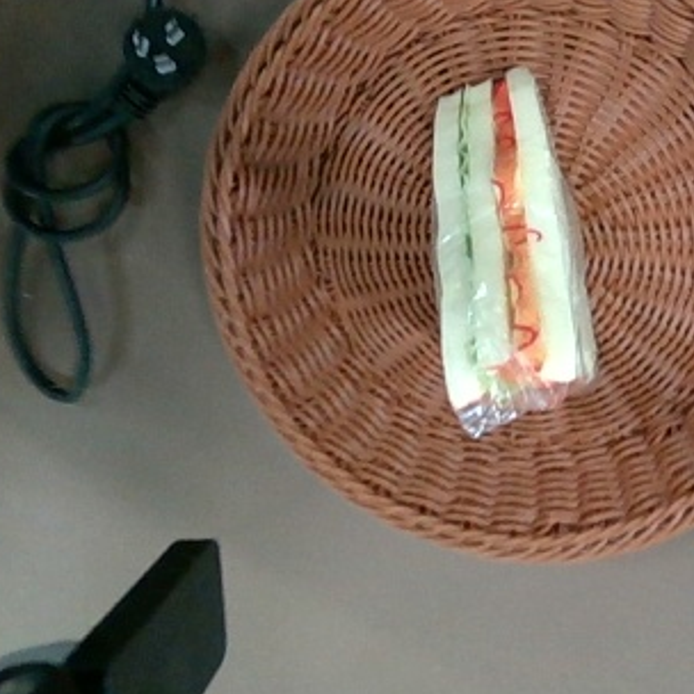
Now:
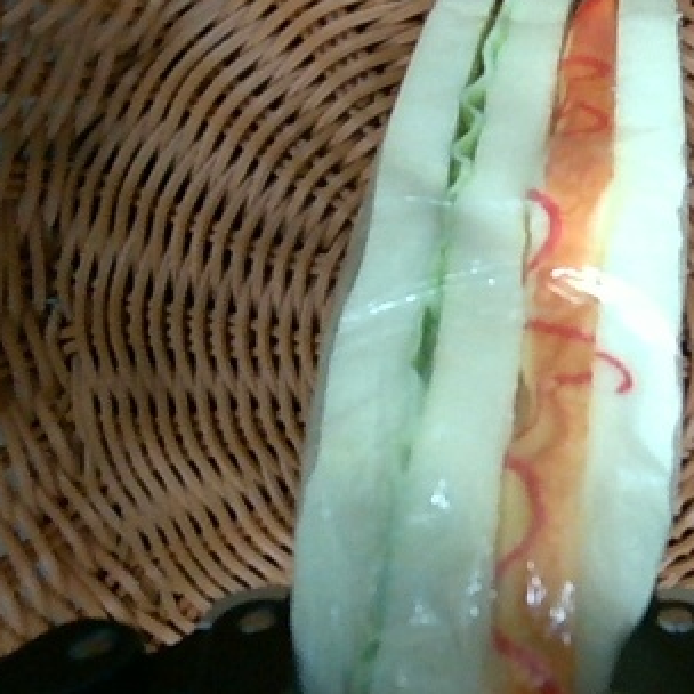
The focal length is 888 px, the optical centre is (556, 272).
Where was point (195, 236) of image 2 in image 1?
[373, 228]
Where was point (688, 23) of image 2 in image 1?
[566, 76]
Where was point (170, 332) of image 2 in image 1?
[374, 274]
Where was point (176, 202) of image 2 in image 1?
[361, 215]
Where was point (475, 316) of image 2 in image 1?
[480, 238]
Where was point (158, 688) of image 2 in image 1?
on the gripper
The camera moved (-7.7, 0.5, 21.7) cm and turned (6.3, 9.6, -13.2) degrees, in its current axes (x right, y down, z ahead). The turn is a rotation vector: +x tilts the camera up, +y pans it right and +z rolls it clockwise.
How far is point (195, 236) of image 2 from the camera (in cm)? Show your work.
Same point in image 1: (373, 228)
Lens distortion: small
With the camera's turn undone = (373, 228) rotated by (-6.3, -9.6, 13.2) degrees = (217, 265)
Shift in y = 265 - 236 = 29 px
Pixels from centre = 265 - 272 = -7 px
Depth = (focal length * move down - pixels from centre * move ahead) / shift = (888 * 0.5 - (-7) * 21.7) / 29 = (444 - (-151.9)) / 29 = 595.9 / 29 = 20.5 cm
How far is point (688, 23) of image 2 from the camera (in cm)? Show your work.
Same point in image 1: (566, 76)
Lens distortion: small
With the camera's turn undone = (566, 76) rotated by (-6.3, -9.6, 13.2) degrees = (452, 165)
Shift in x = 452 - 688 = -236 px
Pixels from centre = 452 - 556 = -104 px
Depth = (focal length * move right - pixels from centre * move ahead) / shift = (888 * (-7.7) - (-104) * 21.7) / (-236) = (-6837.6 - (-2256.8)) / (-236) = -4580.8 / (-236) = 19.4 cm
